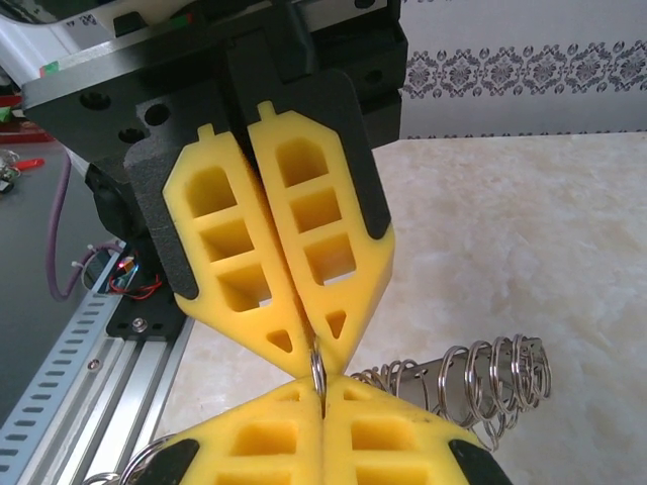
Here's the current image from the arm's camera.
**Question:** Can you tell how far the spot at (512,217) is from the camera, in centimeters?
**Answer:** 45.5 centimeters

**Question:** is the spot at (495,169) closer than 120 centimeters to the camera
Reply YES or NO.
**Answer:** YES

**Question:** what's the real distance the spot at (349,63) to the spot at (199,93)
(Unit: centimeters)
**Answer:** 4.6 centimeters

**Question:** Give me the depth of the spot at (621,128). (Unit: centimeters)
**Answer:** 62.4 centimeters

**Question:** What's the camera's distance to the spot at (174,108), in centimeters?
**Answer:** 9.8 centimeters

**Question:** Camera distance of the spot at (349,63), in centimeters?
**Answer:** 11.8 centimeters

**Question:** please estimate depth for the spot at (199,93)
(Unit: centimeters)
**Answer:** 9.8 centimeters

**Question:** Find the depth of the spot at (428,150). (Unit: centimeters)
**Answer:** 57.2 centimeters

